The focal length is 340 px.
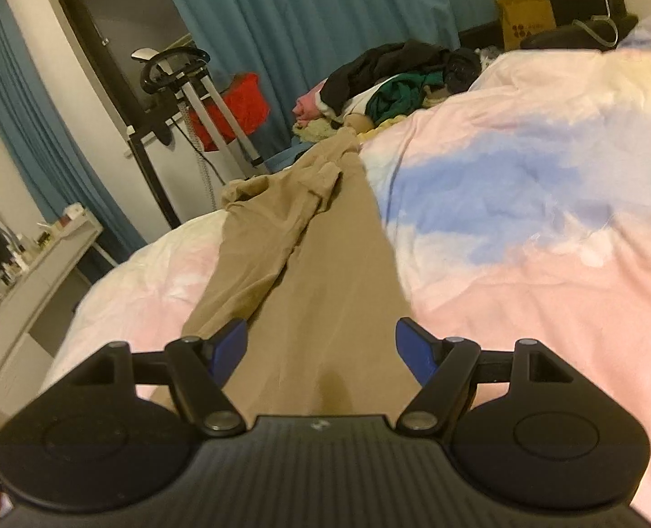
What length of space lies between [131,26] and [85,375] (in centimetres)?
201.4

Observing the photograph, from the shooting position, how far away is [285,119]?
1432 mm

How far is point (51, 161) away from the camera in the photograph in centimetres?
134.7

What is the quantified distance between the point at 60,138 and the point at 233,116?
3.699 feet

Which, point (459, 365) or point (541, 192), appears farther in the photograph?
point (541, 192)

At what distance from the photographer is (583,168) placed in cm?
27.4

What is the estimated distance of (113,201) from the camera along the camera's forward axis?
163.5cm

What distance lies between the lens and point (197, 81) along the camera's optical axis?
1002mm

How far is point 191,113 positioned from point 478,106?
3.087 feet

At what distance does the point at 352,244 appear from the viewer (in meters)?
0.344

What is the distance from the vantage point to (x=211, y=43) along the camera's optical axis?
1185 millimetres

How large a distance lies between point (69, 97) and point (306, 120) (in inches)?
54.10

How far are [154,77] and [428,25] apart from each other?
3.832 feet

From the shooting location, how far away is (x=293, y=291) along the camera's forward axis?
1.042 ft

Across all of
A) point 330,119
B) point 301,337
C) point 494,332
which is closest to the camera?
point 494,332

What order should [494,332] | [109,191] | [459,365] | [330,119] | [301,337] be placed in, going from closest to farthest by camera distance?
[459,365] < [494,332] < [301,337] < [330,119] < [109,191]

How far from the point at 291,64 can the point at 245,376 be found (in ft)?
4.687

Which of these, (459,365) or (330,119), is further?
(330,119)

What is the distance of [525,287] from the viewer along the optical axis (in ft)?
0.743

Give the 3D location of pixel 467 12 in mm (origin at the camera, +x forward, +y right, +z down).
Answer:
(1176, 693, -1199)

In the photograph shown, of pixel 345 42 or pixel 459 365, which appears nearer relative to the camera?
pixel 459 365

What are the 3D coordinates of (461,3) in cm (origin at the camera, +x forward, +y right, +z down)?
(115.1, 66.1, -123.4)

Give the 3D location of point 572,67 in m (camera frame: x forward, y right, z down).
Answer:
(0.380, 0.424, -0.326)
